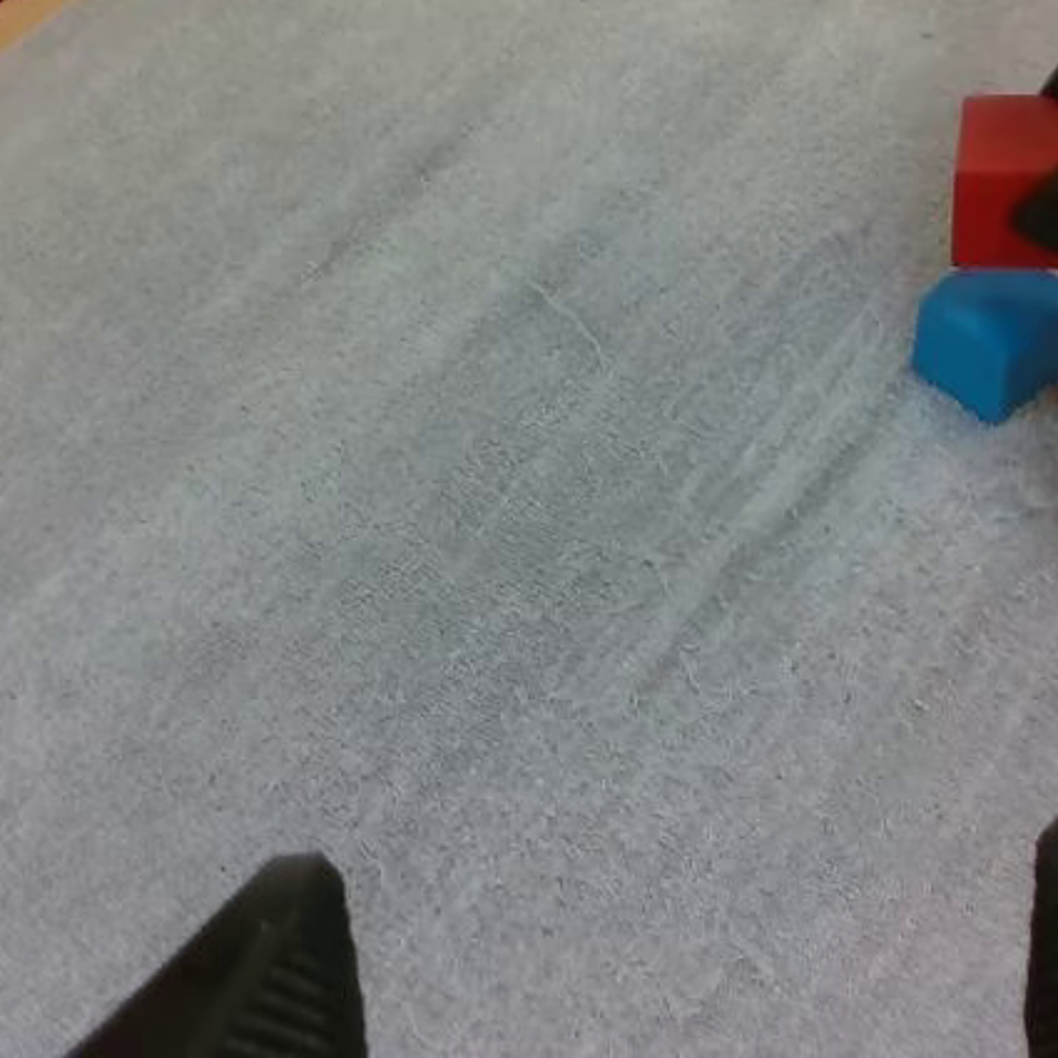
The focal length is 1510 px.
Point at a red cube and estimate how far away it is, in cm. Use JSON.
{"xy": [1016, 177], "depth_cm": 45.3}
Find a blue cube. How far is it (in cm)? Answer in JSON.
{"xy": [997, 339], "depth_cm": 50.6}
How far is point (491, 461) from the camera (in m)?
0.544
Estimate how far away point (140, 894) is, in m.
0.456
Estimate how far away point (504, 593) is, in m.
0.510
